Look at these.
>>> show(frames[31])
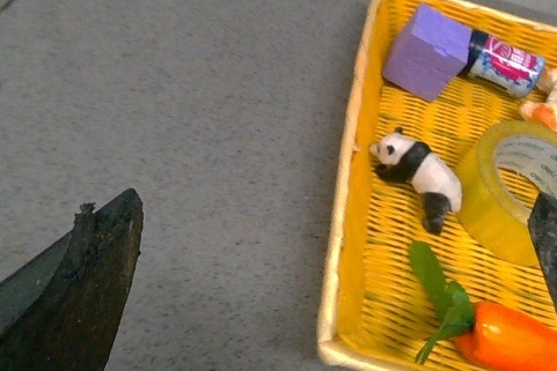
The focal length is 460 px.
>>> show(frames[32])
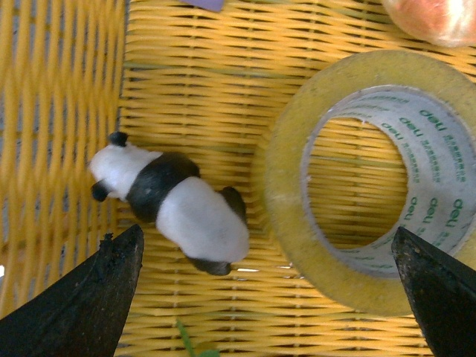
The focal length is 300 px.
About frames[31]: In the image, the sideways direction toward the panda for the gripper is right.
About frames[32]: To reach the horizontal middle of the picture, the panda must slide right.
